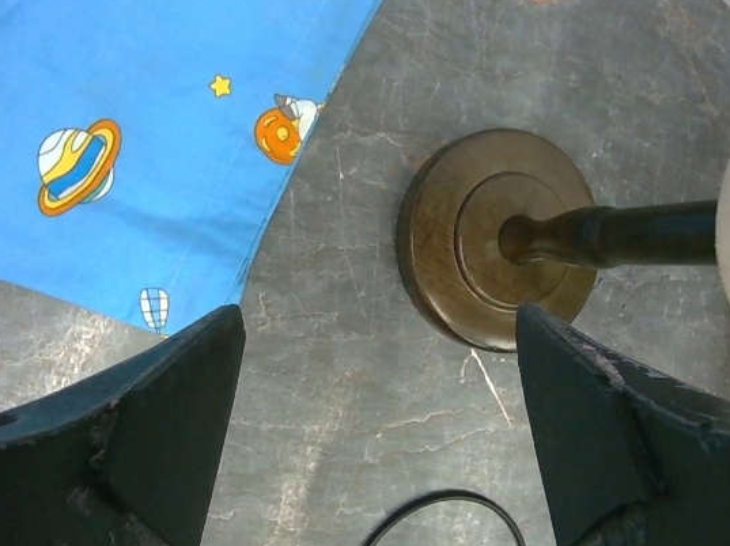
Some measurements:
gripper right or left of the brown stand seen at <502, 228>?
left
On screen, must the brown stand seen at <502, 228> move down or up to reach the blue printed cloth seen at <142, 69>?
up
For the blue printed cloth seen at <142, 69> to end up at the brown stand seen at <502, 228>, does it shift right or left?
right
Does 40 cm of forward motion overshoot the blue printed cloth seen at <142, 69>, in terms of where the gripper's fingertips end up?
Yes
